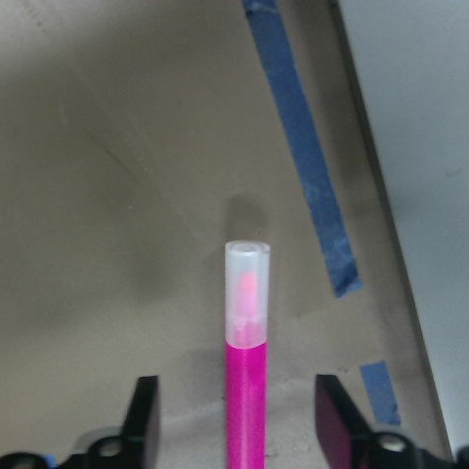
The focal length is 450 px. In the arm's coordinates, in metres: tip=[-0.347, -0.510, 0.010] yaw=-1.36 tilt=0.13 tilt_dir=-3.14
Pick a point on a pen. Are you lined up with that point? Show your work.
Pen: at (247, 258)
Spot straight below the gripper: (234, 382)
Offset right in the picture ≈ 0.005 m
Offset up in the picture ≈ 0.048 m
Picture right, in the arm's axes = (cos(yaw), sin(yaw)) = (cos(-1.36), sin(-1.36)) = (0.209, -0.978)
Picture up, in the arm's axes = (-sin(yaw), cos(yaw)) = (0.978, 0.209)
Move = offset right × picture right + offset up × picture up = 0.005 × (0.209, -0.978) + 0.048 × (0.978, 0.209) = (0.048, 0.005) m
Goal = tip + move = (-0.347, -0.510) + (0.048, 0.005) = (-0.299, -0.505) m
Distance to move = √(0.048² + 0.005²) = 0.048 m
Lined up (within 0.02 m)? 0.048 ≥ 0.02, so no
